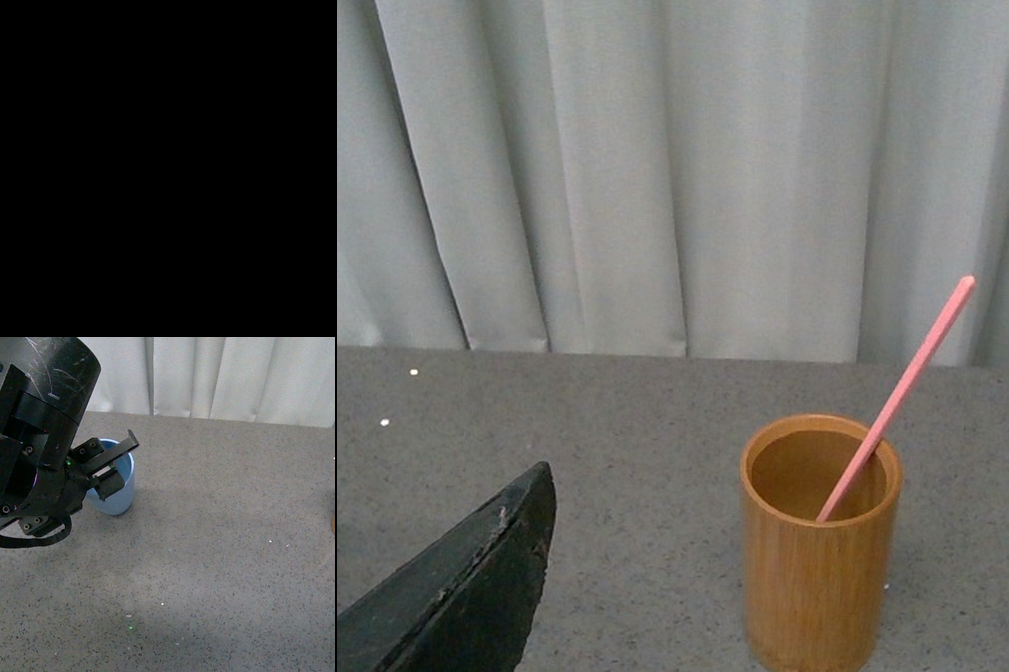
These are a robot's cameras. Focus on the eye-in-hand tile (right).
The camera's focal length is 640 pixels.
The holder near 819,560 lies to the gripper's right.
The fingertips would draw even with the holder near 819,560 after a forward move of 13.2 cm.
